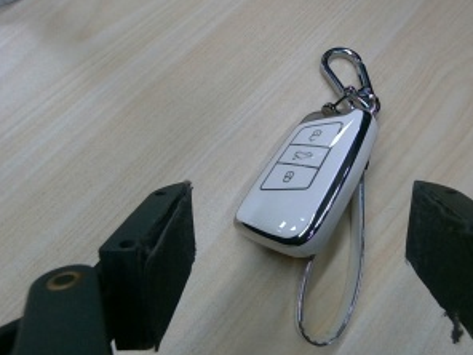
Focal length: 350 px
Q1. How far from the camera would you say the fob is (centimetres)? Answer in a sentence.
A1. Judging by eye, the fob is 13.5 cm from the camera.

Q2. Roughly how long would you say the fob is (centimetres)? Answer in a sentence.
A2. The estimate for the length of the fob is 6.3 cm.

